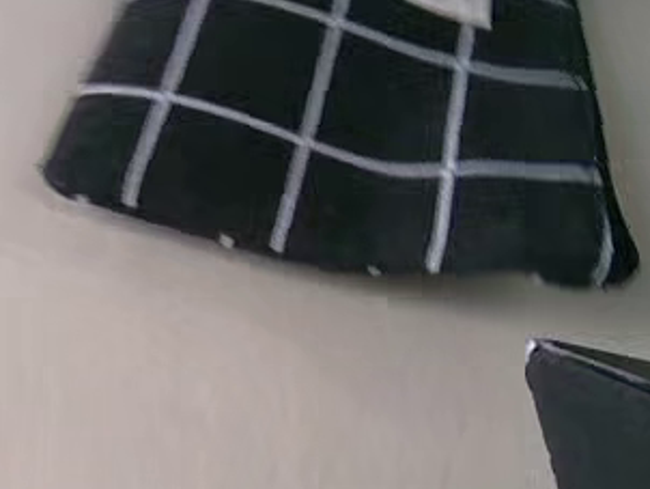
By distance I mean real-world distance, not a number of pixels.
Operator: Please determine how far apart the point at column 156, row 401 and the point at column 112, row 410 are. Use a full sentence.
Robot: distance from the point at column 156, row 401 to the point at column 112, row 410 is roughly 0.3 inches
Operator: The point at column 112, row 410 or the point at column 216, row 266: which one is farther away from the camera? Use a full sentence.
Robot: Measured from the camera, the farther of the point at column 112, row 410 and the point at column 216, row 266 is the point at column 216, row 266.
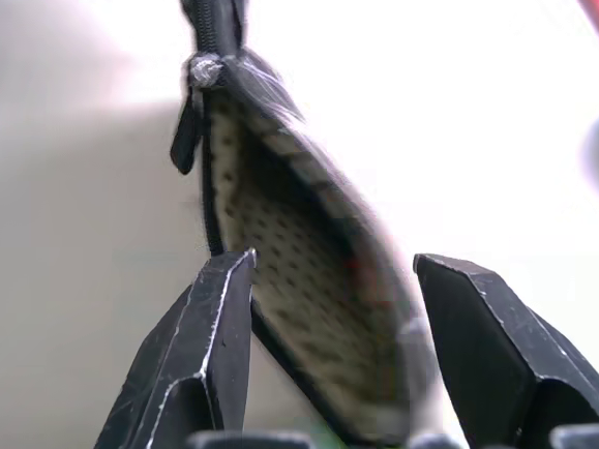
Operator: Please determine how far apart the point at column 473, row 435 and the point at column 206, row 303 are. Use a full sentence.
Robot: distance from the point at column 473, row 435 to the point at column 206, row 303 is roughly 2.0 inches
